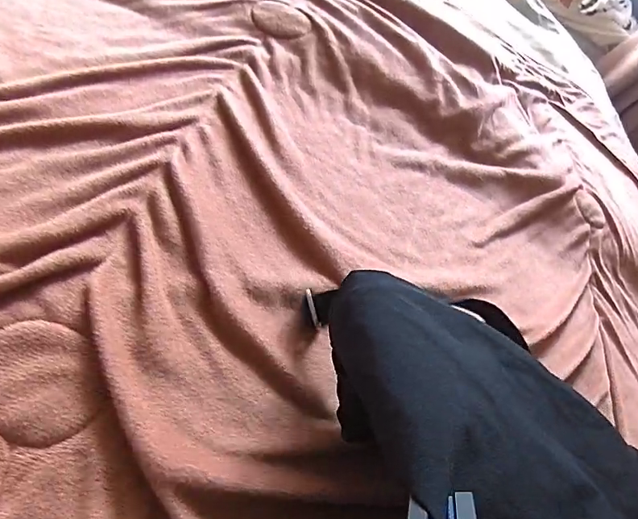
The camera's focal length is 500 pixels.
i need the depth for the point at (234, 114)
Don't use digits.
Thirty-two centimetres.
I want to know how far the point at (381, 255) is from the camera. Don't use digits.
Thirty-one centimetres.
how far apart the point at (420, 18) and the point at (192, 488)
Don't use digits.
Fifty-three centimetres.
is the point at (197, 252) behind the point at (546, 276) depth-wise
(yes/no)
No.
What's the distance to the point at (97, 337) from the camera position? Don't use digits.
Nineteen centimetres.
